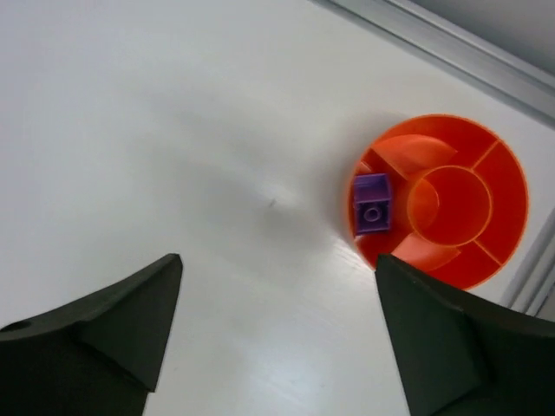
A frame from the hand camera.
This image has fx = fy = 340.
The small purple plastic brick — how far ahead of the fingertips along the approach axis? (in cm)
That'd be 12.7 centimetres.
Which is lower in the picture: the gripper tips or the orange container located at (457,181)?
In the picture, the gripper tips appear lower than the orange container located at (457,181).
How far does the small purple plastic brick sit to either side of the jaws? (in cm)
Roughly 7.9 centimetres to the right.
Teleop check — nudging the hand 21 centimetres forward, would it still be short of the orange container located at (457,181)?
no
